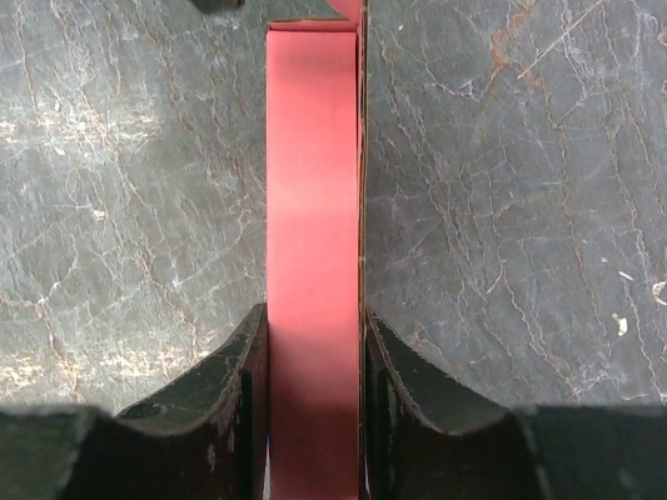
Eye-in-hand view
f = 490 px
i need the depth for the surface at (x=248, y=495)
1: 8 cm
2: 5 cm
1
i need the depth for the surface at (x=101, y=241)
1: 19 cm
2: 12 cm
1
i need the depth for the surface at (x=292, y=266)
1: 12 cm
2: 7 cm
1
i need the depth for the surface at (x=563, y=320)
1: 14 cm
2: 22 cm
2
